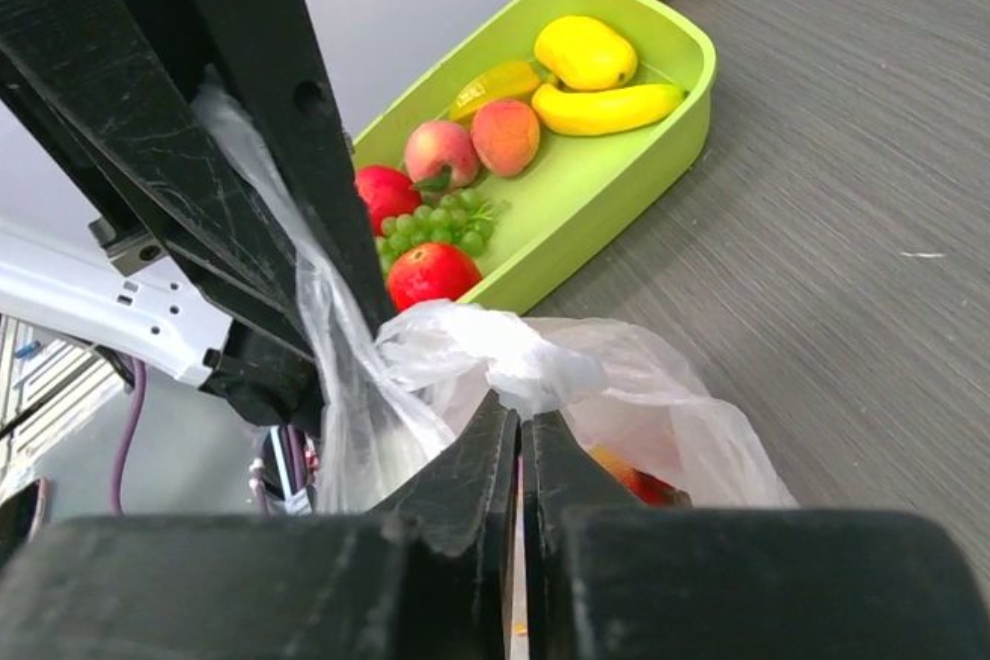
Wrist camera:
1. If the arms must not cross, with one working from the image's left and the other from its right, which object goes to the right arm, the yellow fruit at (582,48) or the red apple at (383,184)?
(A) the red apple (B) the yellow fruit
(B) the yellow fruit
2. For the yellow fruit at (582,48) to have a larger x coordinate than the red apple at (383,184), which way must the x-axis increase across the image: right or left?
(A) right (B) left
(A) right
